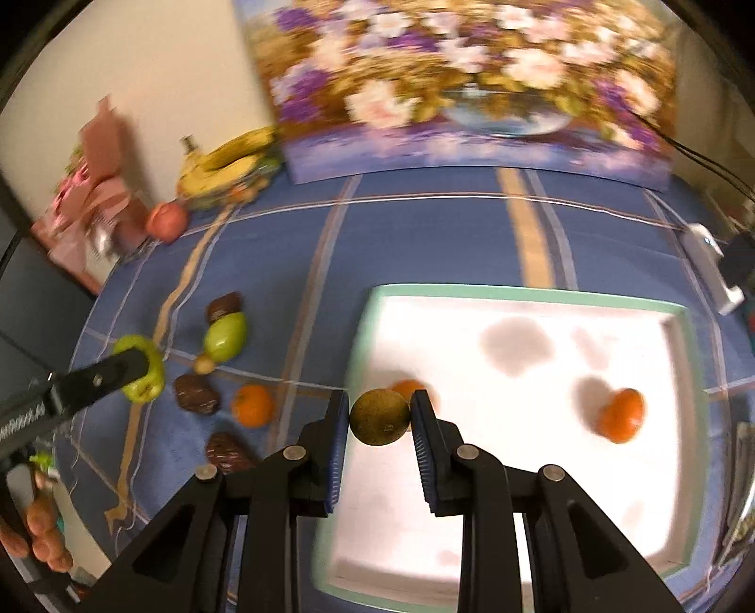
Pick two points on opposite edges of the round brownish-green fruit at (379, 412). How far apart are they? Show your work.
Real size ≈ 2.3 cm
Opposite edges: (379, 388), (379, 445)
Apparent size = 445 - 388 = 57 px
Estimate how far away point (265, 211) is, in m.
0.371
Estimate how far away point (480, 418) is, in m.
0.182
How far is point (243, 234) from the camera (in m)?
0.354
